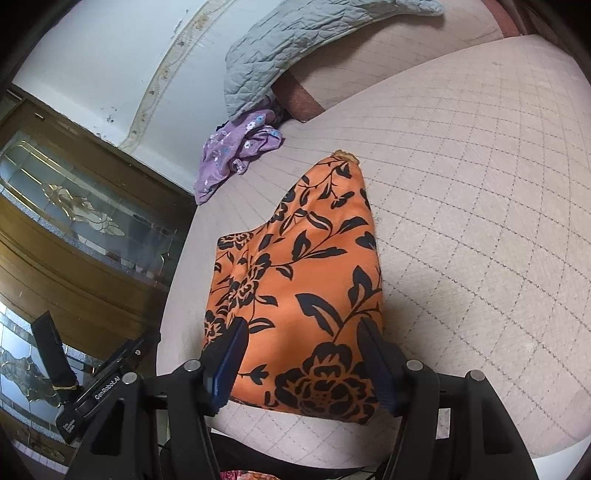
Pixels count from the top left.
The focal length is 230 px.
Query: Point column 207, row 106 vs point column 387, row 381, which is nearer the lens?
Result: Point column 387, row 381.
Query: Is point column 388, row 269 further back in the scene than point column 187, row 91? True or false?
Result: False.
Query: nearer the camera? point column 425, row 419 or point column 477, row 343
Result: Point column 425, row 419.
